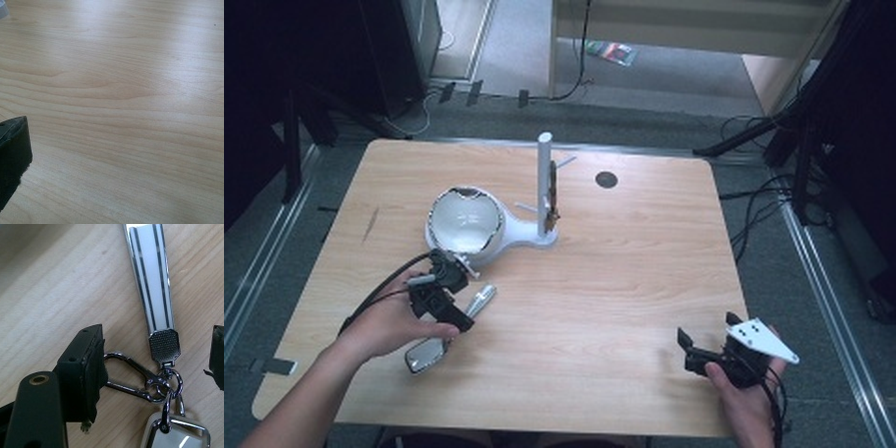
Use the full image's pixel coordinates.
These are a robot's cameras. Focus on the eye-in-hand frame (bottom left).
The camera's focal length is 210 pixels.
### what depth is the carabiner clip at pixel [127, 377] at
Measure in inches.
The estimated depth of the carabiner clip at pixel [127, 377] from the camera is 4.9 in.

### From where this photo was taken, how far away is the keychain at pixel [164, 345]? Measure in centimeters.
In this image, the depth of the keychain at pixel [164, 345] is roughly 11.3 cm.

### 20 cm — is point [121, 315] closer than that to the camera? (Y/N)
Y

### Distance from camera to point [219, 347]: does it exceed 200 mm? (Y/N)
N

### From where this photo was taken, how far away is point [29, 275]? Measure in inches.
Point [29, 275] sits 4.9 in from the camera.

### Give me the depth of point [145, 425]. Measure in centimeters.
Point [145, 425] appears at a camera distance of 12.7 cm.

